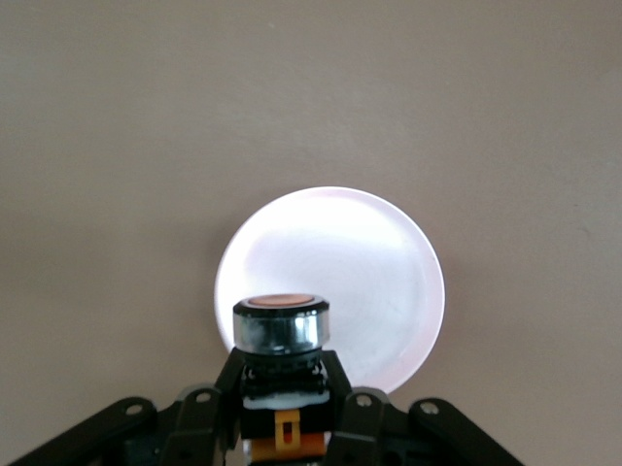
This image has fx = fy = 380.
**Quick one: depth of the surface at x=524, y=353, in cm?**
about 32.3 centimetres

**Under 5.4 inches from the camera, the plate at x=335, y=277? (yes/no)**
no

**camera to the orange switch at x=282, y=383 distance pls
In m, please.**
about 0.125 metres

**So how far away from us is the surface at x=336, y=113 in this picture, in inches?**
about 11.9 inches

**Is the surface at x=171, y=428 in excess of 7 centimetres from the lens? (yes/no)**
yes

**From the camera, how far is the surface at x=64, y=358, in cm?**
about 33.6 centimetres

